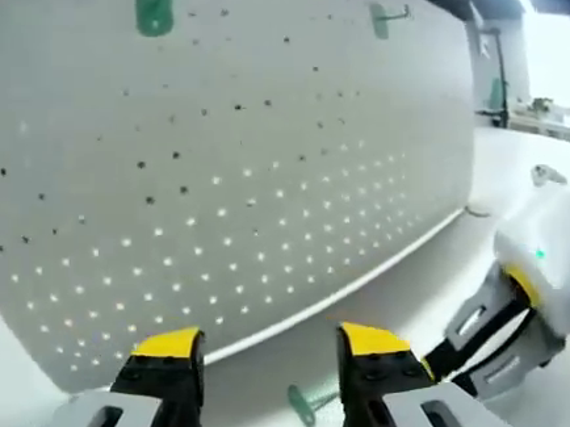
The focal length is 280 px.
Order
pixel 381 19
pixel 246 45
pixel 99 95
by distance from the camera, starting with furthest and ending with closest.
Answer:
pixel 381 19, pixel 246 45, pixel 99 95

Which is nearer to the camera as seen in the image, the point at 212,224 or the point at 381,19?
the point at 212,224

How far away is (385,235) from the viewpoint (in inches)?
13.50

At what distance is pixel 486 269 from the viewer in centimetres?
31.4

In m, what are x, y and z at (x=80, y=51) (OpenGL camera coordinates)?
(-0.132, 0.104, -0.122)

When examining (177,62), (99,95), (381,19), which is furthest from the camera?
(381,19)

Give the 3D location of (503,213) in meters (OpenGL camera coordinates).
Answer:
(0.446, -0.007, -0.439)

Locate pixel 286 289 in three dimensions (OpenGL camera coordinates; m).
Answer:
(0.003, -0.077, -0.276)

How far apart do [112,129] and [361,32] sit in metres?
0.25

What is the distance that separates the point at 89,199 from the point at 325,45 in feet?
0.76

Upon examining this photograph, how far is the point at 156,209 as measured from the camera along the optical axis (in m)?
0.18

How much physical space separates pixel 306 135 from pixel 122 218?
0.536ft

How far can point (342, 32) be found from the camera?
223 millimetres

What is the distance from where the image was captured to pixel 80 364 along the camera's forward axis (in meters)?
0.18

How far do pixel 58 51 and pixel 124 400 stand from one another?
19.6 cm

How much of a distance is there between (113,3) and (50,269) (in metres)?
0.20

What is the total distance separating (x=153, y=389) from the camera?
62 millimetres

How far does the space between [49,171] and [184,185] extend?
0.332 feet

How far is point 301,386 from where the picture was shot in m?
0.22

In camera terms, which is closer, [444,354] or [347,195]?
[444,354]

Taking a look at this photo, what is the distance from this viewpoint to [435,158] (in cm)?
36.7

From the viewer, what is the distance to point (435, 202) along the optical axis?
40.1 cm

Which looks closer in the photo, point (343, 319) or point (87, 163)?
point (87, 163)
